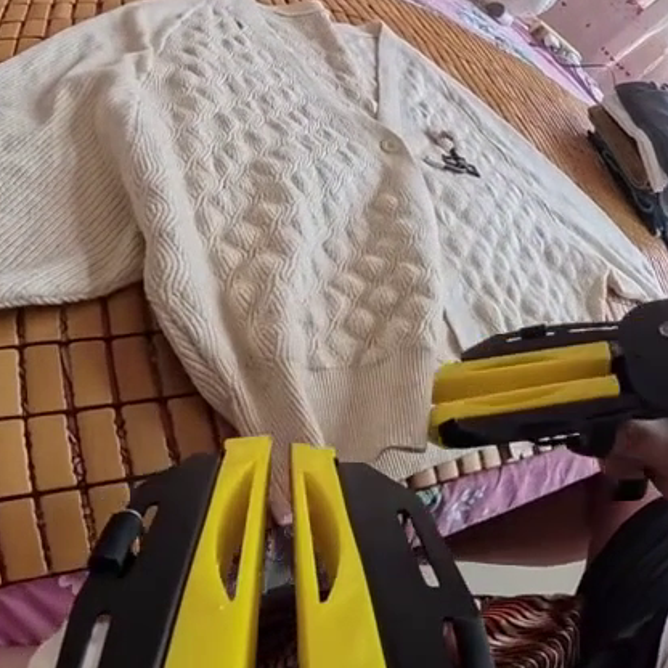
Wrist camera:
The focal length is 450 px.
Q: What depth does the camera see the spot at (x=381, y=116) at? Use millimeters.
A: about 418 millimeters
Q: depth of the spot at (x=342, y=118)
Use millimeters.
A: about 379 millimeters
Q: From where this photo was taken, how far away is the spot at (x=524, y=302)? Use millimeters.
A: about 376 millimeters
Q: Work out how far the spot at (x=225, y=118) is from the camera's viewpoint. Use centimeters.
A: about 31.4 centimeters
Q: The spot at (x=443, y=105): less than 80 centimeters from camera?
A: yes
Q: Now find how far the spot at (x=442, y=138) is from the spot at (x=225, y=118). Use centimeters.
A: about 23.8 centimeters
